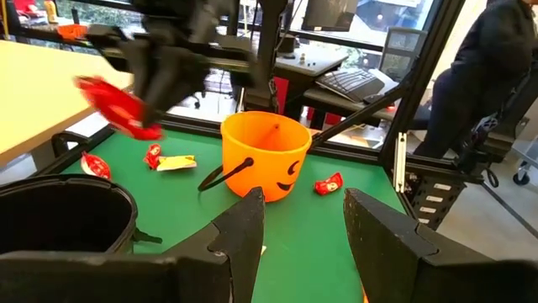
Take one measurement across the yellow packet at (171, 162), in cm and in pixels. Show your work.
Actual span ≈ 7.5 cm
Edge pixels: (158, 163), (195, 162)
Span in the image = √((195 - 158)² + (163 - 162)²) = 37 px
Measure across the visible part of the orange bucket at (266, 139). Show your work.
Actual span ≈ 14.9 cm
Edge pixels: (223, 146), (298, 174)
Span in the image = √((298 - 223)² + (174 - 146)²) = 80 px
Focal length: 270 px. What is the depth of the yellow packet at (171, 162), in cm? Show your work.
Distance = focal length · actual span / span in the image = 270 · 7.5 / 37 = 54.7 cm
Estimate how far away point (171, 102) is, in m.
0.26
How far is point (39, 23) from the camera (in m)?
1.88
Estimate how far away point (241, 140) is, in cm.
59.6
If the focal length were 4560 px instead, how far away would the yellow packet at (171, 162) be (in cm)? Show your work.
Distance = focal length · actual span / span in the image = 4560 · 7.5 / 37 = 924.3 cm
